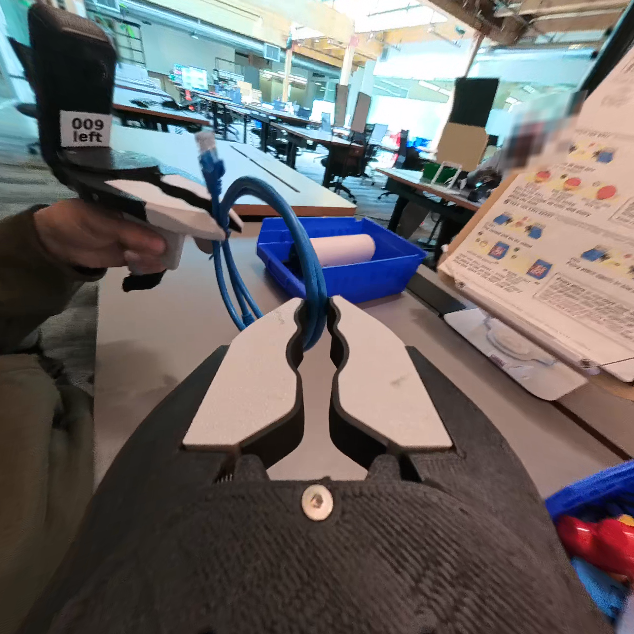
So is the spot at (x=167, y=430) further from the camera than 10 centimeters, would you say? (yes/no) no
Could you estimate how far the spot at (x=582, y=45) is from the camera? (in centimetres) 460.3
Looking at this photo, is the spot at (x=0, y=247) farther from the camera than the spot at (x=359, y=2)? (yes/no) no
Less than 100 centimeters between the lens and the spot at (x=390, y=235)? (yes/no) yes
